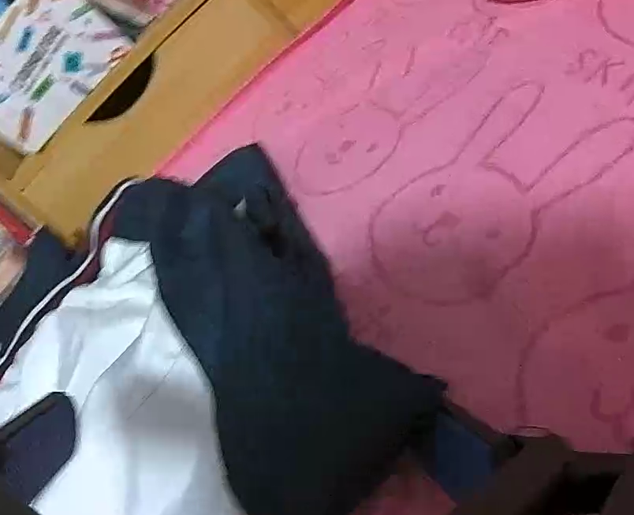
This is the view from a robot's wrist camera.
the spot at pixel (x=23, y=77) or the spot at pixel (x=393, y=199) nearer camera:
the spot at pixel (x=393, y=199)
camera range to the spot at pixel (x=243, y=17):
40.4 cm
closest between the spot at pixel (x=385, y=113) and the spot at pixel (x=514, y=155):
the spot at pixel (x=514, y=155)
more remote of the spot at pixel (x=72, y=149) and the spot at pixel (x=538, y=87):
the spot at pixel (x=72, y=149)
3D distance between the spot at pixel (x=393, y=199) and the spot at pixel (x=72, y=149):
28.4 cm
